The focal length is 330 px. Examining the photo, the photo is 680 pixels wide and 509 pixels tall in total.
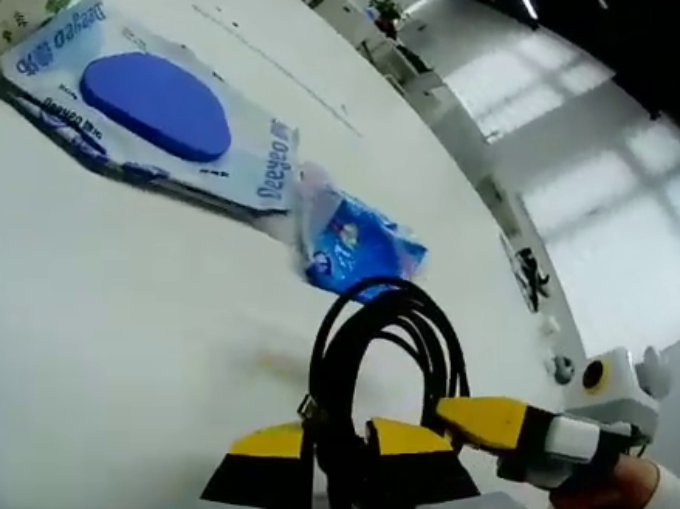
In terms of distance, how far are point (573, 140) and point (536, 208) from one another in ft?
2.78

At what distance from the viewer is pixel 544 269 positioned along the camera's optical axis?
212.3 centimetres

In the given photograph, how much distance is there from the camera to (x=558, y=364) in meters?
1.18

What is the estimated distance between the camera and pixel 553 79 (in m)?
2.71

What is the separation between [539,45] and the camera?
301.5 cm

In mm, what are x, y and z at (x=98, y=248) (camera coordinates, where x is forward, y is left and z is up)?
(117, 107, 5)

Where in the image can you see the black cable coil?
[384,358]

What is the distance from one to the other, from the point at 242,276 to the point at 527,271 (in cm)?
156.7

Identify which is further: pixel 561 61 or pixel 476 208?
pixel 561 61

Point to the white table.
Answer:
[20, 373]

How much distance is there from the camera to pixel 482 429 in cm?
13.2

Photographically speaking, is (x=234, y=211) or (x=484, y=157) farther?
(x=484, y=157)

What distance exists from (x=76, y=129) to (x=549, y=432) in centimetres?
28.2

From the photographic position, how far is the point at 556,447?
116mm

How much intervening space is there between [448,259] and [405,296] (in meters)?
0.35

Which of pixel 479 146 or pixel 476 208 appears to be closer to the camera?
pixel 476 208

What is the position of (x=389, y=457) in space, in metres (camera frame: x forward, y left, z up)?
(0.079, -0.014, -0.057)

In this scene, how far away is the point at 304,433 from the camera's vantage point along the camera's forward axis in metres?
0.09

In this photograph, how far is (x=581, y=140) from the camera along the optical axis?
225.8 cm
